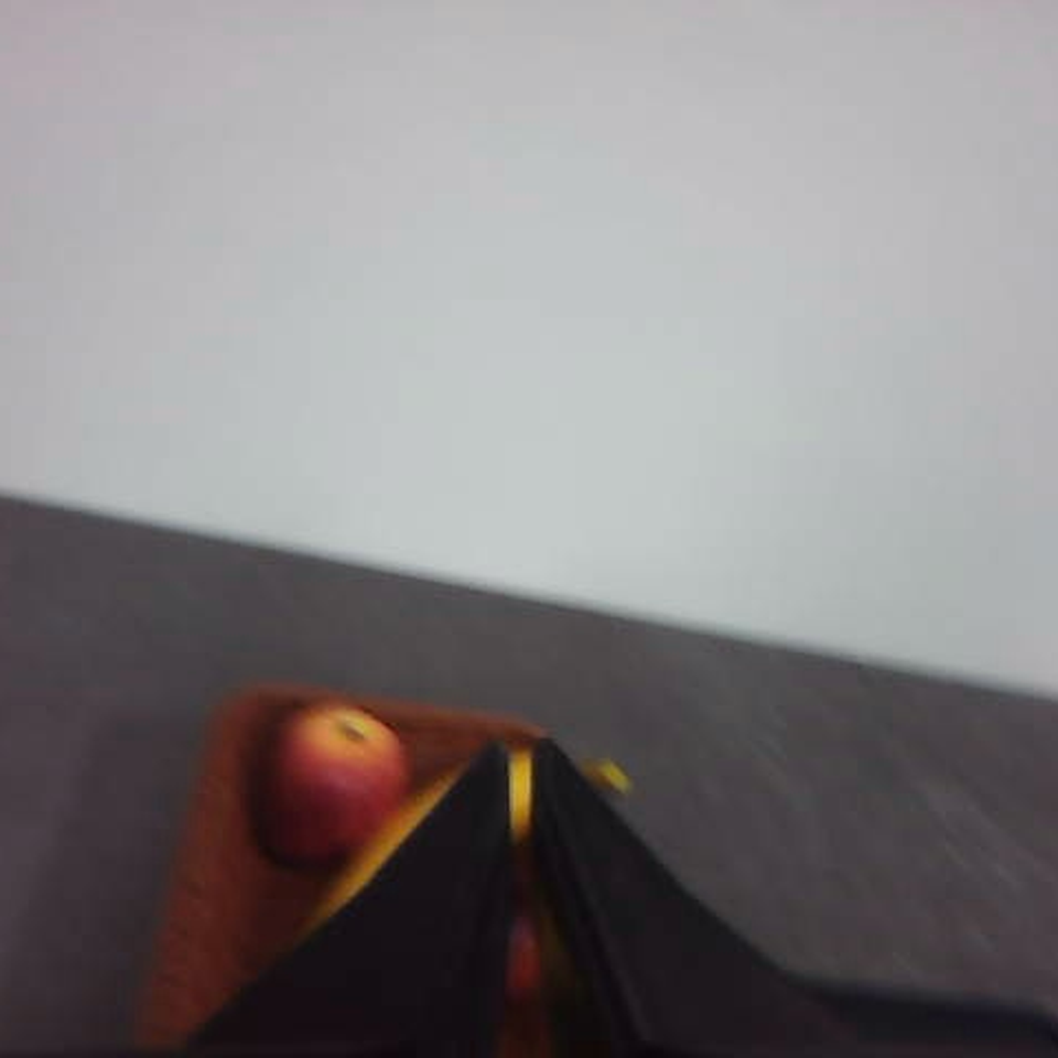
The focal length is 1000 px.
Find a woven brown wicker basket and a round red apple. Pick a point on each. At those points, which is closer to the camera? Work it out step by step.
Woven brown wicker basket: pixel (206, 880), depth ~ 42.2 cm
Round red apple: pixel (329, 779), depth ~ 47.5 cm
Comparison: 42.2 < 47.5
Closer: woven brown wicker basket
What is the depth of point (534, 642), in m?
0.792
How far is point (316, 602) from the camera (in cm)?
74.7
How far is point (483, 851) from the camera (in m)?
0.095
